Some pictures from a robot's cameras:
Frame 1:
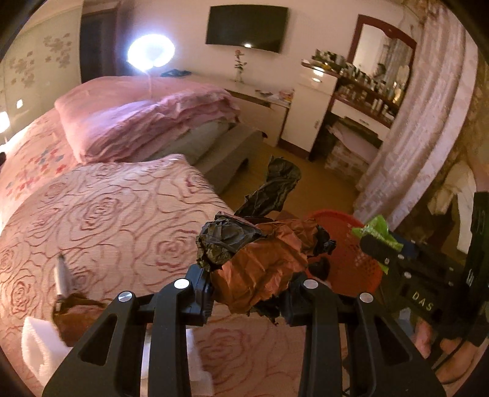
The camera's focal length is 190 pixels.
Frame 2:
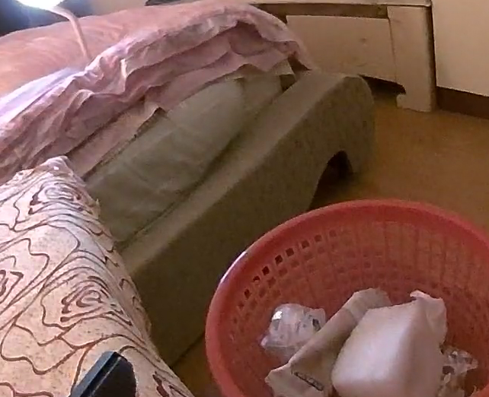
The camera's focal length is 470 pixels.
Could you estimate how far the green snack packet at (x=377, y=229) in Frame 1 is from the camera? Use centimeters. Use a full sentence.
Measured from the camera, the green snack packet at (x=377, y=229) in Frame 1 is 16.1 centimeters away.
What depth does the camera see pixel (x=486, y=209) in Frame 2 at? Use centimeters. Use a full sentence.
The distance from the camera to pixel (x=486, y=209) in Frame 2 is 105.8 centimeters.
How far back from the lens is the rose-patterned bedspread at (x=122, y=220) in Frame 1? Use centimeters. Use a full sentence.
The estimated depth of the rose-patterned bedspread at (x=122, y=220) in Frame 1 from the camera is 23.3 centimeters.
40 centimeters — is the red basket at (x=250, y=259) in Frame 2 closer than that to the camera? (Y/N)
Y.
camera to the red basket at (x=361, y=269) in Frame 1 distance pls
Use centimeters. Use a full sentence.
Looking through the camera, the red basket at (x=361, y=269) in Frame 1 is about 35.0 centimeters away.
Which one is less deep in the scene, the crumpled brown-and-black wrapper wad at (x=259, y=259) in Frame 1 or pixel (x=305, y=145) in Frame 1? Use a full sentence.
Checking the crumpled brown-and-black wrapper wad at (x=259, y=259) in Frame 1 against pixel (x=305, y=145) in Frame 1, the one with less depth is the crumpled brown-and-black wrapper wad at (x=259, y=259) in Frame 1.
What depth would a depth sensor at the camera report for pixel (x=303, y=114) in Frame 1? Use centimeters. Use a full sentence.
The camera is separated from pixel (x=303, y=114) in Frame 1 by 129.3 centimeters.
